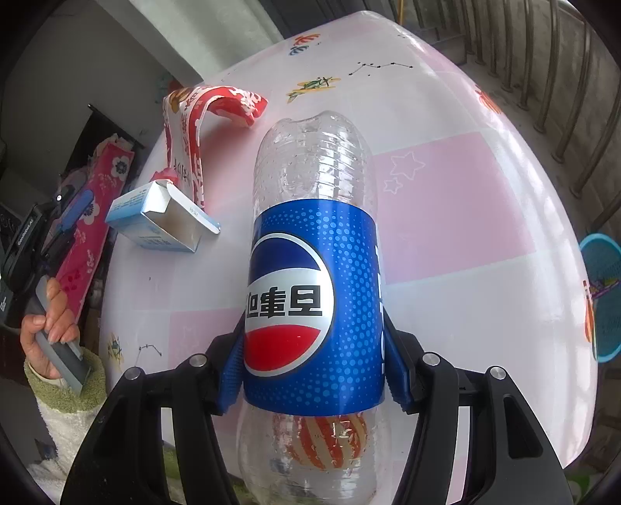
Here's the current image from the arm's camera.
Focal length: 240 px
How far are the point at column 241, row 378 and the bottle @ column 310, row 280 from each other?
A. 0.4 inches B. 0.9 inches C. 2.0 inches D. 4.2 inches

C.

Give an estimate of the distance between the point at column 253, row 343 and the point at column 419, row 352.
A. 2.5 inches B. 5.4 inches C. 1.2 inches

A.

Report the depth value at the bottle @ column 310, row 280.
A. 2.2 inches B. 1.4 inches C. 5.0 inches D. 3.3 inches

D.

The point at column 355, row 370 or the point at column 477, row 261: which one is farther away from the camera?
A. the point at column 355, row 370 B. the point at column 477, row 261

B.

How far back from the lens is the point at column 303, row 357?
A. 4.5 inches B. 1.2 inches C. 1.9 inches D. 2.9 inches

D.

Say which is nearer to the lens: the point at column 241, row 378 or the point at column 181, row 374.
A. the point at column 181, row 374 B. the point at column 241, row 378

A.

The point at column 303, row 357 from the point at column 181, row 374, distance?
A. 12.6 inches B. 3.3 inches C. 6.5 inches D. 1.7 inches

D.

